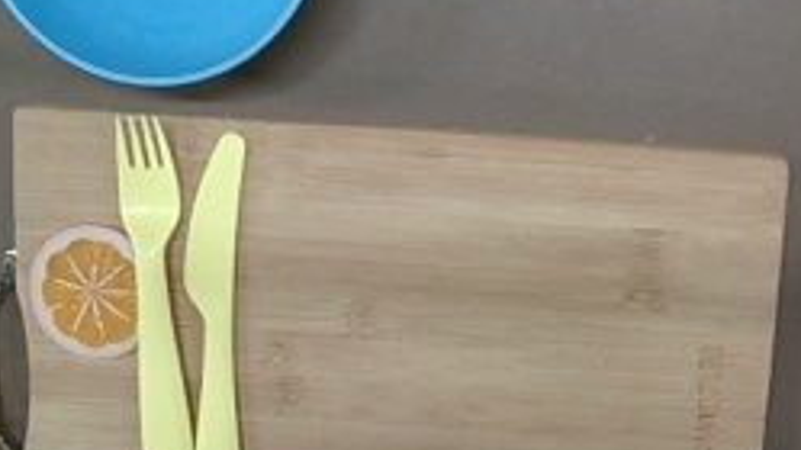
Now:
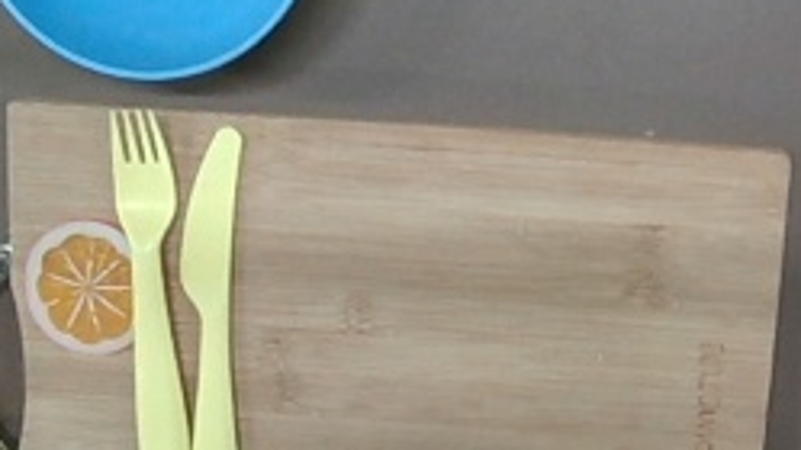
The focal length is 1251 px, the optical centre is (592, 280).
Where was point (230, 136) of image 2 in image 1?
[234, 142]
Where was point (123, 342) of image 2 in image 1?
[127, 346]
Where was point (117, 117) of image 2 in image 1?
[122, 123]
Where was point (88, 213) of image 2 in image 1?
[93, 218]
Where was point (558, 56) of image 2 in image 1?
[558, 62]
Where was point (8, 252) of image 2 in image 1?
[13, 256]
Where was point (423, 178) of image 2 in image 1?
[424, 183]
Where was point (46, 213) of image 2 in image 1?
[52, 218]
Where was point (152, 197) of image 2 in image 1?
[157, 202]
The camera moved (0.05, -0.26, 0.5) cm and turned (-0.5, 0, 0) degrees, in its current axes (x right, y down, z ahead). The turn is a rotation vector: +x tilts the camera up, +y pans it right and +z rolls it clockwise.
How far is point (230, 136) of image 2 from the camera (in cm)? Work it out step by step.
Same point in image 1: (234, 142)
Lens distortion: small
With the camera's turn undone = (234, 142) rotated by (0.5, 0, 0) degrees = (234, 131)
Disparity in y = 131 − 136 = -5 px, too small to triangulate
Depth by eye ≈ 51.9 cm
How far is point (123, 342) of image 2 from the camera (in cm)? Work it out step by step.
Same point in image 1: (127, 346)
Lens distortion: small
With the camera's turn undone = (127, 346) rotated by (0.5, 0, 0) degrees = (127, 335)
Disparity in y = 335 − 342 = -7 px, too small to triangulate
Depth by eye ≈ 53.4 cm
